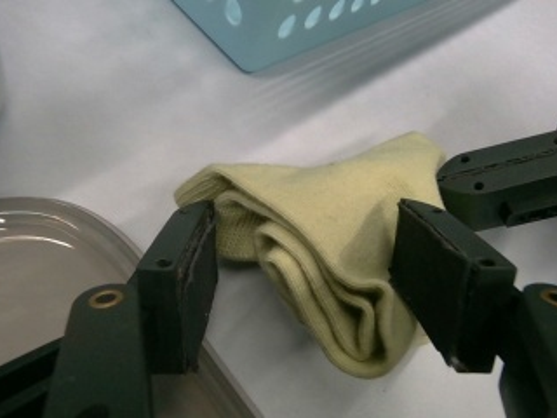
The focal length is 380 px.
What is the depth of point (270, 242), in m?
0.086
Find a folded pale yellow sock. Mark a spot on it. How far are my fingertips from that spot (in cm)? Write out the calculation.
Where the fingertips would meet: at (301, 215), depth ≈ 11.2 cm
Folded pale yellow sock: at (333, 227), depth ≈ 8.4 cm
Forward = object depth − fingertip depth = 8.4 − 11.2 = -2.8 cm
Right of the fingertips ≈ 0.5 cm
Down from the fingertips ≈ 0.2 cm
Distance = √(forward² + right² + down²) = √((-2.8)² + 0.5² + 0.2²) = 2.9 cm
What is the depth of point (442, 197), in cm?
12.0
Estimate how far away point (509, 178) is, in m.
0.115
